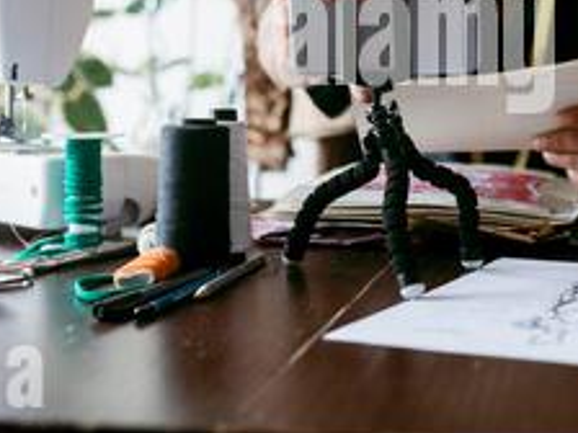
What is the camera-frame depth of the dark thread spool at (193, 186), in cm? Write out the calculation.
Edge pixels: (194, 119), (193, 269)
Physical size across the line of sight: about 12.5 cm
Apparent size = sqrt((194 - 193)^2 + (269 - 119)^2) = 150 px
Focal length: about 1140 px
Depth = focal length * physical size / apparent size = 1140 * 12.5 / 150 = 95.0 cm
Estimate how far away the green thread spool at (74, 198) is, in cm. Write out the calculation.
Edge pixels: (100, 136), (48, 257)
Physical size across the line of sight: about 12.3 cm
Apparent size = sqrt((100 - 48)^2 + (257 - 136)^2) = 132 px
Depth = focal length * physical size / apparent size = 1140 * 12.3 / 132 = 106.2 cm
